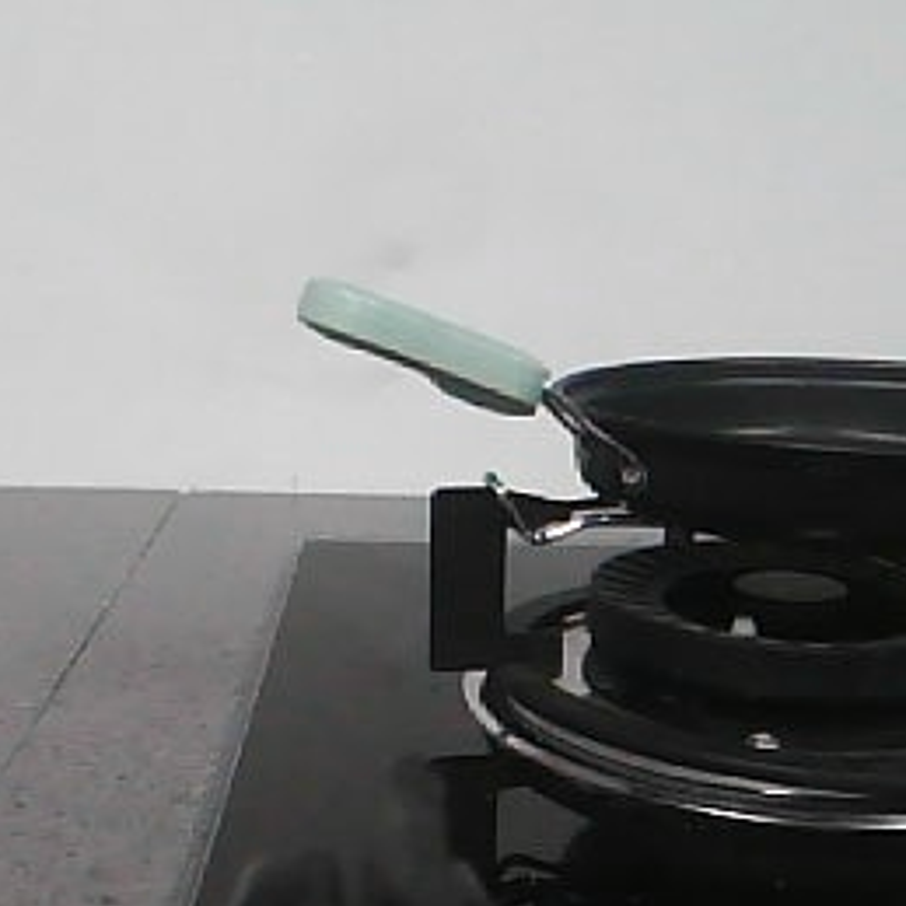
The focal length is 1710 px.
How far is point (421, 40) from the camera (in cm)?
68.9
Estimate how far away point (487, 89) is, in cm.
69.4
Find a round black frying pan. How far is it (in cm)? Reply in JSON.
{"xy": [883, 456], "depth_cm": 38.1}
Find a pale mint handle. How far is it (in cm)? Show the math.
Location: (487, 372)
Endpoints: (302, 301), (544, 395)
Size in the image = √((544 − 302)² + (395 − 301)²) = 260 px
True size ≈ 6.5 cm
Depth = focal length × true size / size in the image = 1710 × 6.5 / 260 = 42.8 cm
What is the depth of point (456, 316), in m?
0.722
